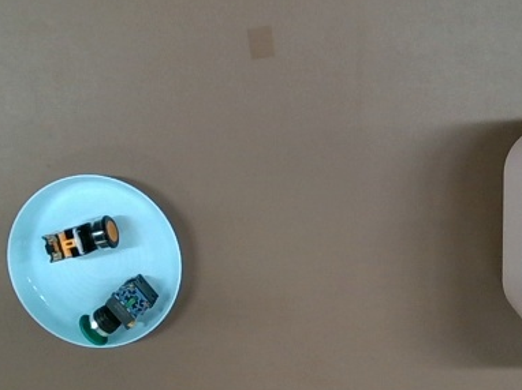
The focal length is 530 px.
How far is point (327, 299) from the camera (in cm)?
55.5
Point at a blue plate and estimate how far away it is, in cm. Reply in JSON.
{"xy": [43, 288], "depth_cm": 57.3}
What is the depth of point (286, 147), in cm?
53.1
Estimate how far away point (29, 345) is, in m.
0.590
